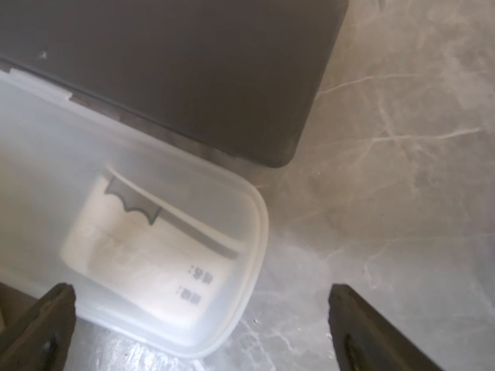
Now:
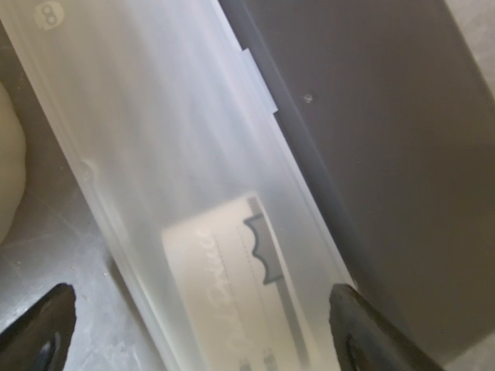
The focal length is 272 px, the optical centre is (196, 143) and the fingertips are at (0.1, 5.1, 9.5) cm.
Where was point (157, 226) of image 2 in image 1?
[55, 248]
